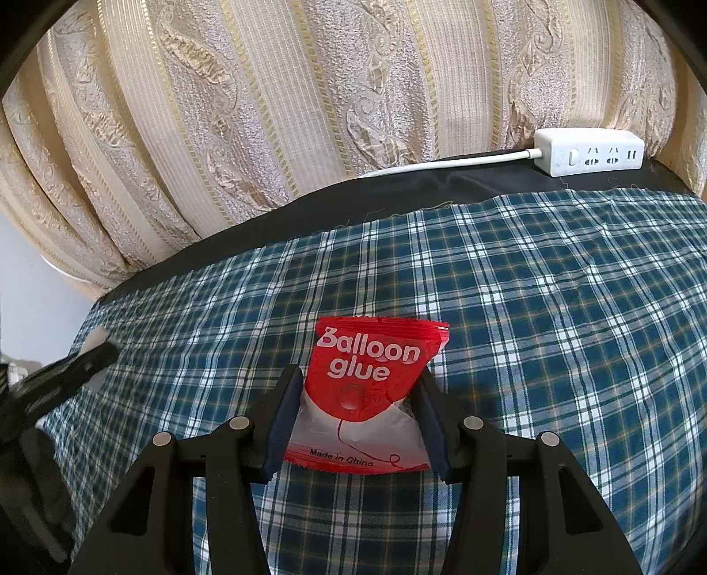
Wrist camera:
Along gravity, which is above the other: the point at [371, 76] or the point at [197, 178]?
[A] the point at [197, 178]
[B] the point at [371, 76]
B
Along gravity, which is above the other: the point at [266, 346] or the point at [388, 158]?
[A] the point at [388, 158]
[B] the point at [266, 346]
A
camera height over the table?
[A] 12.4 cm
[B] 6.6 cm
A
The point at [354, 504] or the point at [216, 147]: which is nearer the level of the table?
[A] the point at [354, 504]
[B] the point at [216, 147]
A
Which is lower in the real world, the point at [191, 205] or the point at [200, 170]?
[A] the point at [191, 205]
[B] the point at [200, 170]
A
